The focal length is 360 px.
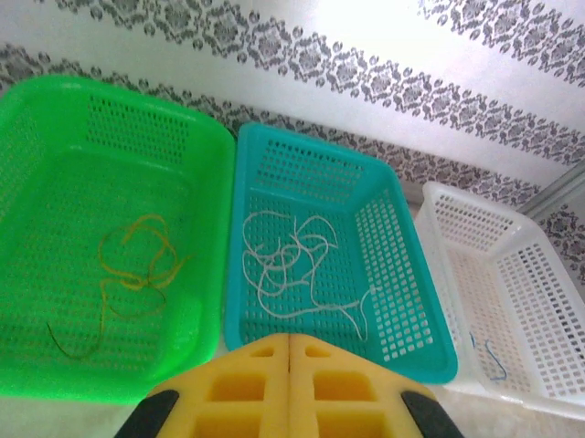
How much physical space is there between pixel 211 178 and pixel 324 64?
0.227 metres

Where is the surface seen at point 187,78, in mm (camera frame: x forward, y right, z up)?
(501, -138, 201)

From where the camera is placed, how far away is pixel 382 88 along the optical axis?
0.549 meters

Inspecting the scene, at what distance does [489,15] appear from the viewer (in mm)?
479

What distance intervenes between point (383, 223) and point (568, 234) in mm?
499

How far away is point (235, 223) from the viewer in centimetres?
39.3

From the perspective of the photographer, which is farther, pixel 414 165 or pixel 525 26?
pixel 414 165

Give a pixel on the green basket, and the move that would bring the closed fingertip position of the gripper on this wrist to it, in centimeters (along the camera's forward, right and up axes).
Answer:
[55,182], offset (36.2, -29.7, 8.6)

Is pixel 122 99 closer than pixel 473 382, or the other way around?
pixel 473 382

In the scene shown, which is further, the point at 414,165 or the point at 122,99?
the point at 414,165

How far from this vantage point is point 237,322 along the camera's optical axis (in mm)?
325

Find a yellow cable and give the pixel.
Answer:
[138,269]

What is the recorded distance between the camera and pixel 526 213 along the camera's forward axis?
82.0cm

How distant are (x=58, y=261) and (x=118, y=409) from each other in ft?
0.573

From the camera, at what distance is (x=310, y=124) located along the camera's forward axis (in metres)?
0.586

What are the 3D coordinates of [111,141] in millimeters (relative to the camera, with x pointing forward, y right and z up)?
(506, -247, 114)

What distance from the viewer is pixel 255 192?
0.576m

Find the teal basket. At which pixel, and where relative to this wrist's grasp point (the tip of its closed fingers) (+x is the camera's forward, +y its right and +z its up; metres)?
[239, 237], offset (0.291, -0.050, 0.018)

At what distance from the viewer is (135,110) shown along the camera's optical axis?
1.580 feet

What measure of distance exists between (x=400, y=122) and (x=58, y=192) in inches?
20.54
